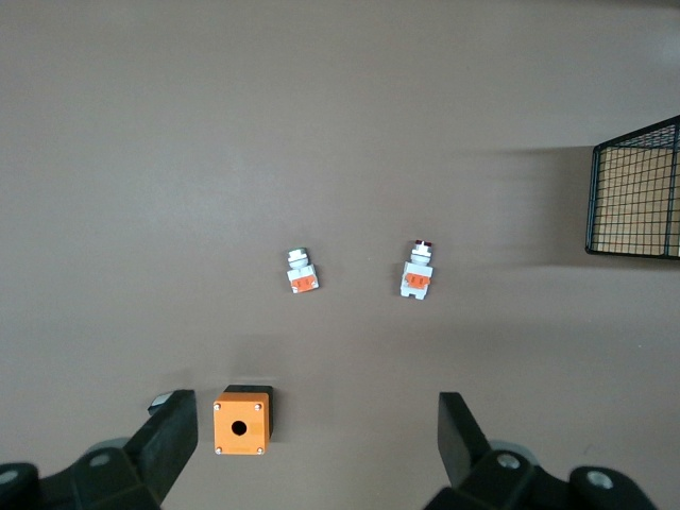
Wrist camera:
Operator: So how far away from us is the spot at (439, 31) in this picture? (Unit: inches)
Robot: Roughly 23.4in.
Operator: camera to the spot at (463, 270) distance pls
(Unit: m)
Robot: Close to 0.616m.
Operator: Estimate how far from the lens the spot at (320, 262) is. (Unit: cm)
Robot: The depth is 62.0cm.
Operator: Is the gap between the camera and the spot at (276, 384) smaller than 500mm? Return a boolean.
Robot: false
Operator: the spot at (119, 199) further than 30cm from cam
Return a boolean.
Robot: true
